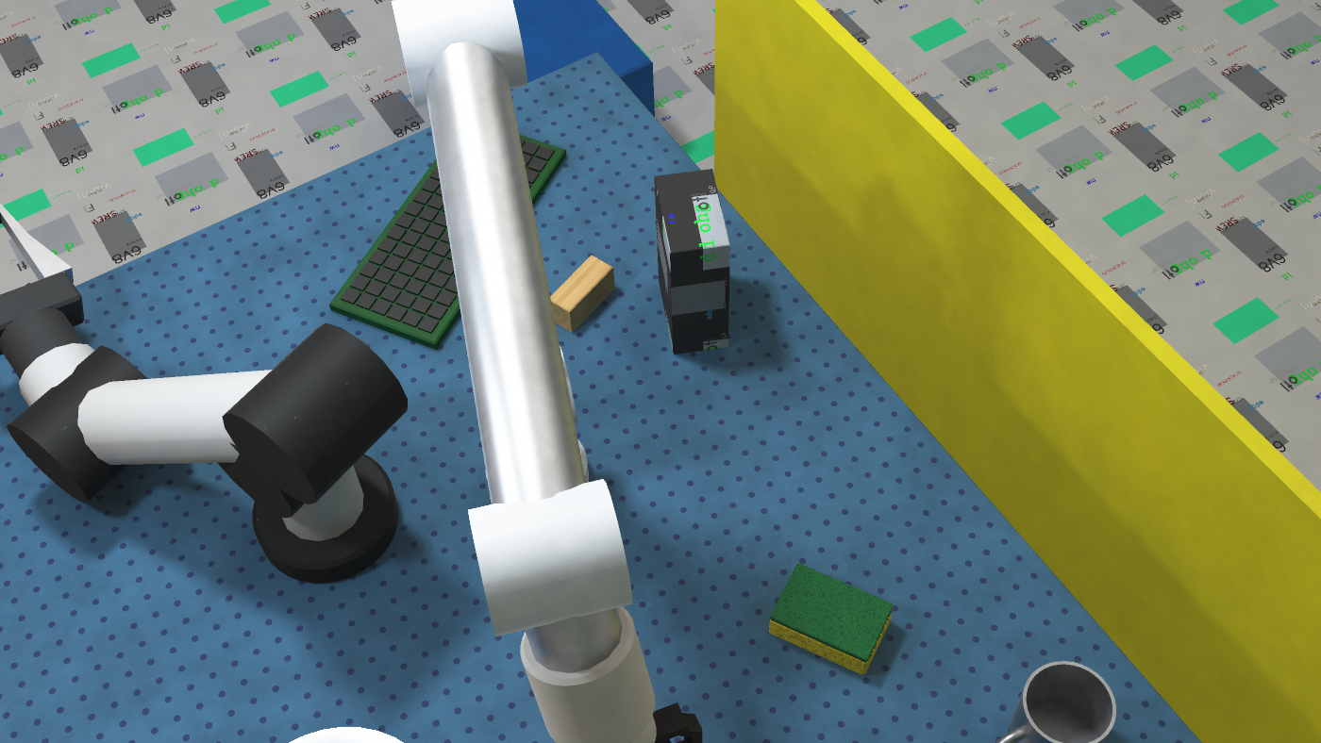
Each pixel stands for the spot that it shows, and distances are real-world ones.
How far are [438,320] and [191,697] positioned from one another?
0.457 metres

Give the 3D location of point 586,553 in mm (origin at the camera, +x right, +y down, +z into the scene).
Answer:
(-42, 103, 867)

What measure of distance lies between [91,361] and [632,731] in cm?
75.5

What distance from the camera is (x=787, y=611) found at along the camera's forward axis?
138.7cm

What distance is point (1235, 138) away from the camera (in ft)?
9.029

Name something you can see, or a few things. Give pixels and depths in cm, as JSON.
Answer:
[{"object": "sponge", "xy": [830, 619], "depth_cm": 138.1}]

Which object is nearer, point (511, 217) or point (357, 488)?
point (511, 217)

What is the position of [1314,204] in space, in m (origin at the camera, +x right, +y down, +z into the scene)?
(1.134, -0.290, 2.659)

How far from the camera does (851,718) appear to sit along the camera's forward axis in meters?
1.363

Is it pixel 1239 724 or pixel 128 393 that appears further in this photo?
pixel 1239 724

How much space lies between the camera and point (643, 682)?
3.131 feet

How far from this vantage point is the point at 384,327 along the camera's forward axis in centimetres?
161.6

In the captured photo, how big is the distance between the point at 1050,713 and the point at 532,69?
1471 millimetres

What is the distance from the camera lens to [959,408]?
6.097 ft

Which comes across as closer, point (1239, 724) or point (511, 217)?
point (511, 217)

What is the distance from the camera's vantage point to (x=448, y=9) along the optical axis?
41.61 inches

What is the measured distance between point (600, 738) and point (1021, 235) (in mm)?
818

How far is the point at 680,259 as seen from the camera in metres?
1.470
